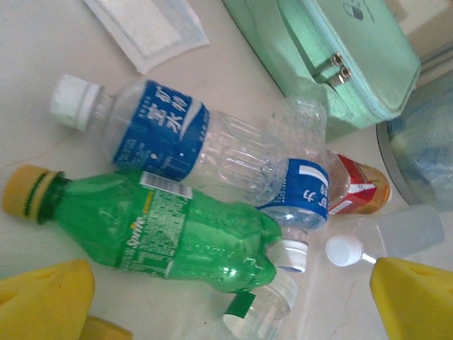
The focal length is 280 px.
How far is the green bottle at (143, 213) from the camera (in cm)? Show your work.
Physical span ≈ 5.5 cm
Edge pixels: (131, 271), (152, 175)
Span in the image = sqrt((152 - 131)^2 + (271 - 175)^2) = 98 px
Distance from the camera = focal length * physical span / span in the image = 280 * 5.5 / 98 = 15.7 cm
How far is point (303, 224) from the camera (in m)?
0.228
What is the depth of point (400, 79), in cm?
34.6
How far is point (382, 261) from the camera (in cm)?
8.7
